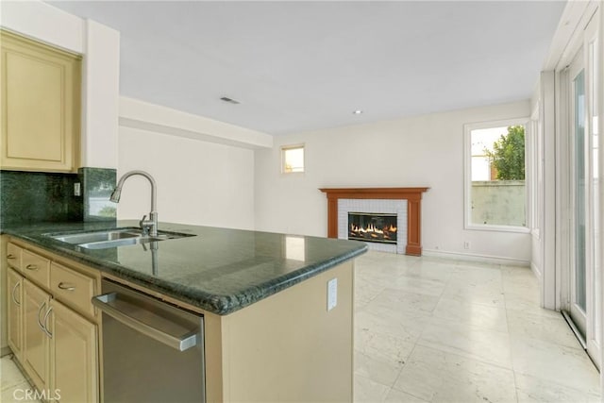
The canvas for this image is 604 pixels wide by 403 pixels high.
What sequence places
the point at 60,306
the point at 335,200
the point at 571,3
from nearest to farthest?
the point at 60,306 → the point at 571,3 → the point at 335,200

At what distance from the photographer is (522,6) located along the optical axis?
228cm

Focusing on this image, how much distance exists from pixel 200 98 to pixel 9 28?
2.46 m

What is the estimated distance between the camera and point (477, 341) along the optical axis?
89.0 inches

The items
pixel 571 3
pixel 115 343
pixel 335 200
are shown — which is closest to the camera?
pixel 115 343

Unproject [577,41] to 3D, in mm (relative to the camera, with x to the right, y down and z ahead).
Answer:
(2157, -1251, 2316)

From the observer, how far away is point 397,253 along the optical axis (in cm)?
545

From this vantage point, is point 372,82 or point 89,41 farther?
point 372,82

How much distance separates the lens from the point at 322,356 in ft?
3.77

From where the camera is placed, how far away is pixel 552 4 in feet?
7.39

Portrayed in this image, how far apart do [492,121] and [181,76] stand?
4.62 meters

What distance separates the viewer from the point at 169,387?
2.74 feet

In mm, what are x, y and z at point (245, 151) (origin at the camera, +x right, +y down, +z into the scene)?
(-1388, -1236, 7301)

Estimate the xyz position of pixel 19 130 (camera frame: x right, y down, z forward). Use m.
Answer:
(-2.08, -0.52, 2.18)

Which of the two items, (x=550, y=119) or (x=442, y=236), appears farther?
(x=442, y=236)

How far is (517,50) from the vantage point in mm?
2961

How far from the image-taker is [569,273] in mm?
2715

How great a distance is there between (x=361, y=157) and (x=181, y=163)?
361cm

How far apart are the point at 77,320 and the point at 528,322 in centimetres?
325

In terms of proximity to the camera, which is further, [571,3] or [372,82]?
[372,82]

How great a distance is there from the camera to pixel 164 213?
5.60 m

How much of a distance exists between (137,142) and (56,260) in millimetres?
4396

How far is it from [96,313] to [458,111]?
216 inches
